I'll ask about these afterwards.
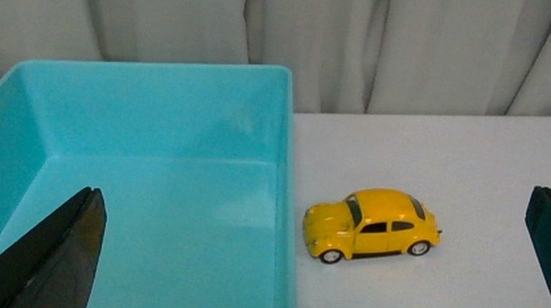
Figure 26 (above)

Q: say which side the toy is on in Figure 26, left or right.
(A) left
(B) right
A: (B) right
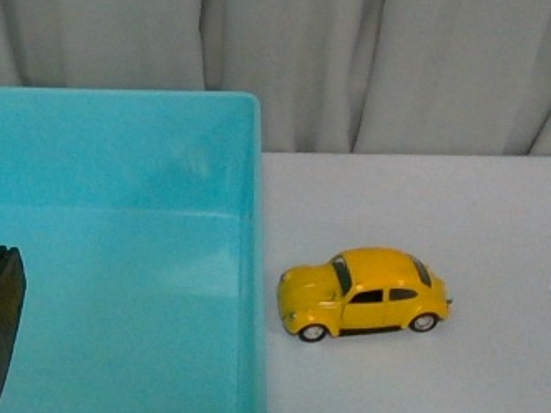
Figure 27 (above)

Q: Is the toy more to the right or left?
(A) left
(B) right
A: (B) right
